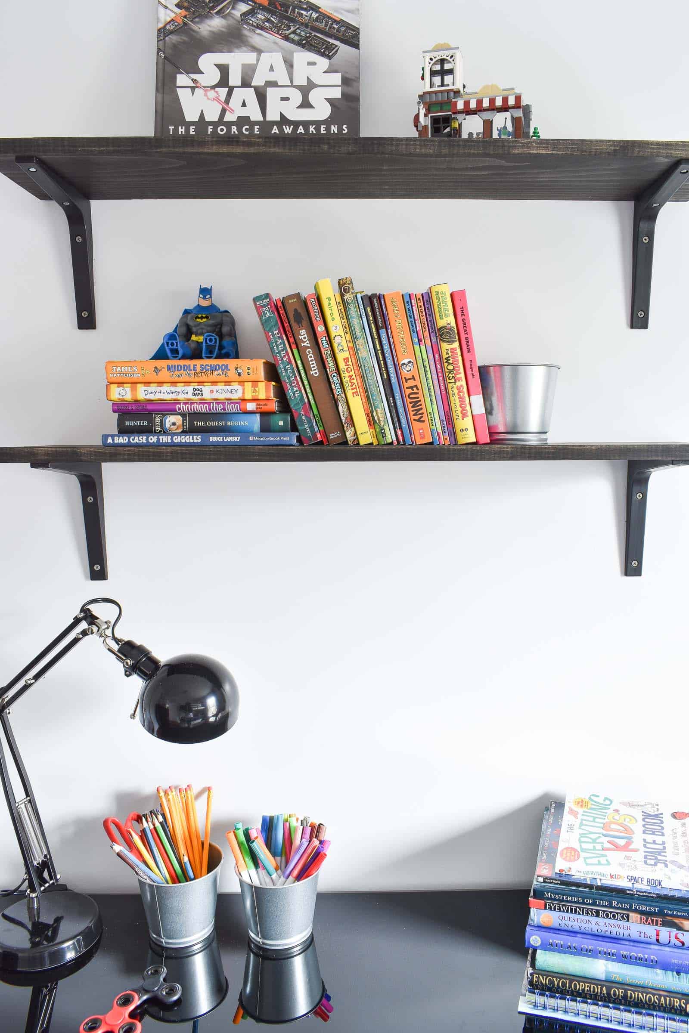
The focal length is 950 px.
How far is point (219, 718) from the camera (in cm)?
107.7
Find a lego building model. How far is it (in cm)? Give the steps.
Position in the image: (464, 104)
Opposite edges: (421, 81), (530, 132)
Size in pixels = √((530 - 421)² + (132 - 81)²) = 120 px
Real size ≈ 13.4 cm
Distance from the camera = focal length · real size / size in pixels = 950 · 13.4 / 120 = 106.1 cm
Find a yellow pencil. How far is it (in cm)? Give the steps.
Position in the image: (206, 830)
Opposite edges: (203, 874), (210, 786)
Size in pixels = √((210 - 203)² + (874 - 786)²) = 88 px
Real size ≈ 11.1 cm
Distance from the camera = focal length · real size / size in pixels = 950 · 11.1 / 88 = 119.8 cm
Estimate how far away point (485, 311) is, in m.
1.211
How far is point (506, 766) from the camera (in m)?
1.268
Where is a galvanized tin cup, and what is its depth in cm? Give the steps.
Position in the image: (183, 906)
Opposite edges: (153, 941), (221, 850)
Size in pixels = √((221 - 153)² + (941 - 850)²) = 114 px
Real size ≈ 13.5 cm
Distance from the camera = focal length · real size / size in pixels = 950 · 13.5 / 114 = 112.5 cm
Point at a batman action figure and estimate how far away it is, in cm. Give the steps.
Position in the image: (201, 333)
Opposite edges: (152, 357), (232, 315)
Size in pixels = √((232 - 152)² + (357 - 315)²) = 90 px
Real size ≈ 11.1 cm
Distance from the camera = focal length · real size / size in pixels = 950 · 11.1 / 90 = 117.2 cm
